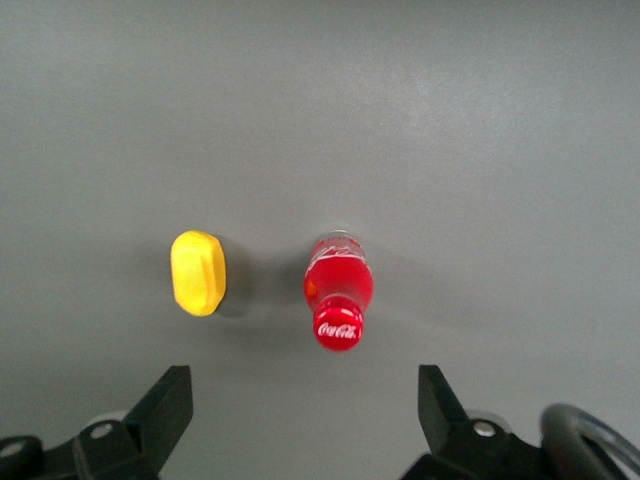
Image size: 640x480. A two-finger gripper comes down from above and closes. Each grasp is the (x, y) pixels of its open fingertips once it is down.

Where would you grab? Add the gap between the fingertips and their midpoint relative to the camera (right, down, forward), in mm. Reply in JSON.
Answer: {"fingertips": [[166, 281], [242, 277]], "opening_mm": 74, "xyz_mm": [-115, 38, 370]}

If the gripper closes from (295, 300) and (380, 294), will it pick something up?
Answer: Yes

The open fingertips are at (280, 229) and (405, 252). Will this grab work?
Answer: No

